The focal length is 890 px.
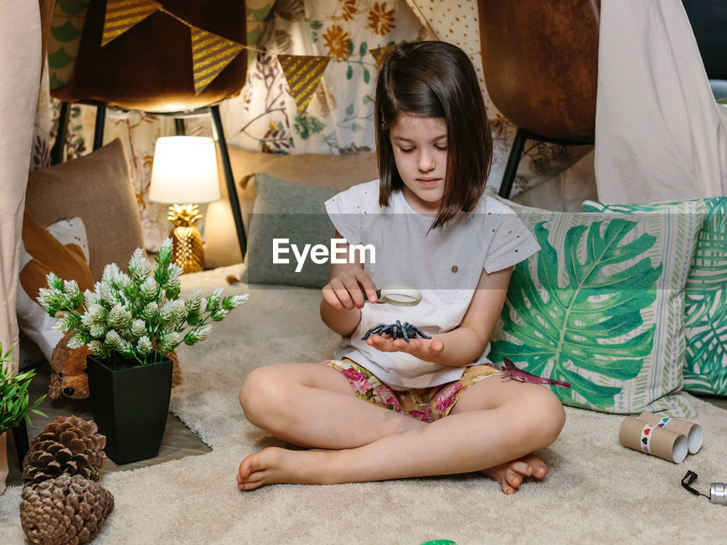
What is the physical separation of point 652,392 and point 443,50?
72 cm

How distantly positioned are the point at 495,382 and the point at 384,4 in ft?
4.44

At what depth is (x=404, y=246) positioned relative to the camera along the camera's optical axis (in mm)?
1487

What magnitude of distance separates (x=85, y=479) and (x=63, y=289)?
14.5 inches

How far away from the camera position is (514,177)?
2.22 m

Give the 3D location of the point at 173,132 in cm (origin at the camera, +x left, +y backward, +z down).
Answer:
(57, -268, -42)

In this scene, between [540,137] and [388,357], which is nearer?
[388,357]

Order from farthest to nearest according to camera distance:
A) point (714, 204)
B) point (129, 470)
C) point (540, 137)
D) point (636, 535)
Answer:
point (540, 137), point (714, 204), point (129, 470), point (636, 535)

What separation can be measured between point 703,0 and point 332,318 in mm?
2974

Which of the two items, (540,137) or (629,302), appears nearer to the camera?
(629,302)

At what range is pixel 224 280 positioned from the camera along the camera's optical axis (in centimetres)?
242

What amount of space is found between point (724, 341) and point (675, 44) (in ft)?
1.99

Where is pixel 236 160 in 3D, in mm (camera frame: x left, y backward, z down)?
(371, -2627, -330)

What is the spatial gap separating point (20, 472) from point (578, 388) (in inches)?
37.3

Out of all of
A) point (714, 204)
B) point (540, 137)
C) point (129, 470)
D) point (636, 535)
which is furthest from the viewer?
point (540, 137)

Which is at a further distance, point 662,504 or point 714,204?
point 714,204

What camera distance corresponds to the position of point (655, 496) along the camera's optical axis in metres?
1.28

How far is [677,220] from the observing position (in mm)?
1618

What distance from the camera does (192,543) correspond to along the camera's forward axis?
3.83ft

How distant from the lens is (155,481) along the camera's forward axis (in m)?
1.34

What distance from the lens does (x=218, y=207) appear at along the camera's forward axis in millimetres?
2581

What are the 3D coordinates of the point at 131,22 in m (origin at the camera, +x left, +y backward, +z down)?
(0.56, -2.17, -0.61)

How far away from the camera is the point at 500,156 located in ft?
7.69
